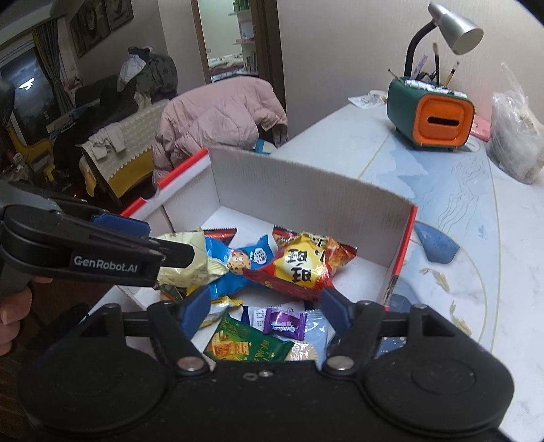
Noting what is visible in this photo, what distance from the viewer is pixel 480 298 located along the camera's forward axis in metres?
0.238

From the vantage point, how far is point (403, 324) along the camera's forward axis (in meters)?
0.081

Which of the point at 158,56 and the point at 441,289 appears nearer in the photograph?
the point at 441,289

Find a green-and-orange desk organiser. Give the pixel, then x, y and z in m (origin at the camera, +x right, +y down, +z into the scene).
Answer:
[430,112], at (0.348, -0.254, 0.414)

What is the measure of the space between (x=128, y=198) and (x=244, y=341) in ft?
5.642

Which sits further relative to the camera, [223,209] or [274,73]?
[274,73]

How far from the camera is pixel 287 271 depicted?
24.1cm

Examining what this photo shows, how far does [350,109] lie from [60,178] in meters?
2.678

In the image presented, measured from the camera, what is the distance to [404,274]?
28.6 cm

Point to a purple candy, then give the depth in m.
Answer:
(285, 325), 0.220 m

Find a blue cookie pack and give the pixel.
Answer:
(237, 261)

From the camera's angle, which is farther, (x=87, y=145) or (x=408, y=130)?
(x=87, y=145)

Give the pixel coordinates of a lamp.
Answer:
[452, 24]

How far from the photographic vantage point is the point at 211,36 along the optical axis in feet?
9.405

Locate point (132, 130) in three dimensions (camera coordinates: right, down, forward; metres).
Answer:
(-0.888, -0.666, 1.405)

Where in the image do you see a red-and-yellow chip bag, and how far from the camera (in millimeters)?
(303,261), 241 millimeters

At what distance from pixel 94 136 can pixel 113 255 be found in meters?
1.656

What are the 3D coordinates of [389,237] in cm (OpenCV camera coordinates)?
(13.7, 0.6, 26.3)

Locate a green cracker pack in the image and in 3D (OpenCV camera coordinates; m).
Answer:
(244, 347), at (-0.021, 0.107, 0.217)

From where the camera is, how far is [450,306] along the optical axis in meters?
0.243

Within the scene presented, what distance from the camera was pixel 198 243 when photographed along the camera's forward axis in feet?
0.728

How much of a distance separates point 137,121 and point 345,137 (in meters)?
1.445

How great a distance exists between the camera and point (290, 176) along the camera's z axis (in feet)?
0.964
